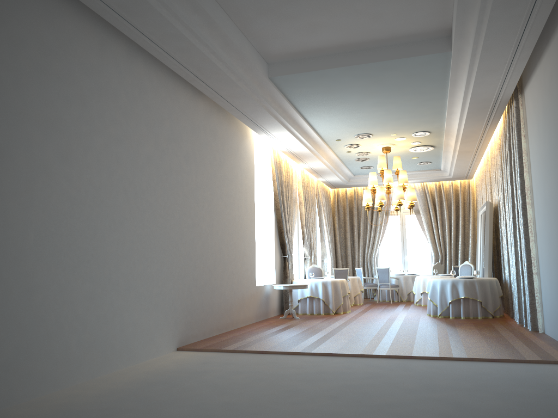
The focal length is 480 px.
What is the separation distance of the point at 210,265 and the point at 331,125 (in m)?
4.50

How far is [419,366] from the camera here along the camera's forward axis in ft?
18.8

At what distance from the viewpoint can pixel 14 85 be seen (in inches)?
180

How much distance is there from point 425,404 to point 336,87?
5.88 m

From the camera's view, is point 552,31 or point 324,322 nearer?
point 552,31

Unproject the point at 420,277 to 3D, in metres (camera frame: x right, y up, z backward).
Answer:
(4.08, -1.98, -13.87)

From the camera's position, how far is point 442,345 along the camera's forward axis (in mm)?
6896

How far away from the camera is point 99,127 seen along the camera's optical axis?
18.9 feet

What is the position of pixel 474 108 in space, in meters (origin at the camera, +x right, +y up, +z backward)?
(3.69, 1.89, -9.09)

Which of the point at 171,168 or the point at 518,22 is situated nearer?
the point at 518,22

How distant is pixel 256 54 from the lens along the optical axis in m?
7.60

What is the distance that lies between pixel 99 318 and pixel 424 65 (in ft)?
19.8

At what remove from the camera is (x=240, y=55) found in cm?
710

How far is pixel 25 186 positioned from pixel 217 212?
437cm

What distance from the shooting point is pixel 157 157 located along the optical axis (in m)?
6.94

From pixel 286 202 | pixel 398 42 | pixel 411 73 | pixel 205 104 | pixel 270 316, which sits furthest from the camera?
pixel 286 202

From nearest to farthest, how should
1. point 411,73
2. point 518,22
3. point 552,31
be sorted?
1. point 518,22
2. point 552,31
3. point 411,73

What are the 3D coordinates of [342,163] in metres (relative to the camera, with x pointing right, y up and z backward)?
(1.94, 1.39, -14.77)

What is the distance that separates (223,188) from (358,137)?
14.1 ft

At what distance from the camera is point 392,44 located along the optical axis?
295 inches

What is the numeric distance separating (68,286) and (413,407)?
362cm

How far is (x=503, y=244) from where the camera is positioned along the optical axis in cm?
1094

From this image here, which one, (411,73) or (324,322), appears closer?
(411,73)
